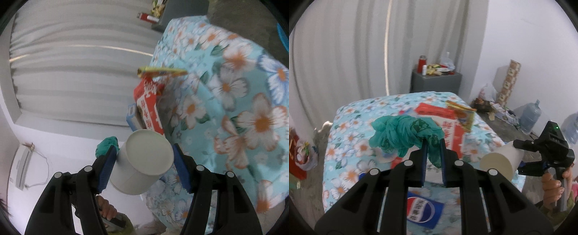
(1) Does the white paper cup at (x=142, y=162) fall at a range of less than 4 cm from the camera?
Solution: no
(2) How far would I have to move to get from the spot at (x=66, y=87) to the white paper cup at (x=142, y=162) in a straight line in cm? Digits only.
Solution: 144.4
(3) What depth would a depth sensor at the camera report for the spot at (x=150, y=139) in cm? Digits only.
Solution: 11.2
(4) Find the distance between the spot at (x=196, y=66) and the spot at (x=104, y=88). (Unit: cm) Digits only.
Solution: 123.6
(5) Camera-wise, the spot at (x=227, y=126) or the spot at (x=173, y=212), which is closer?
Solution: spot at (x=227, y=126)
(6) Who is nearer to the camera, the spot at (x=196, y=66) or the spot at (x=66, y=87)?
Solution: spot at (x=196, y=66)
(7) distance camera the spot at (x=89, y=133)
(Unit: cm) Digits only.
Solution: 138.7
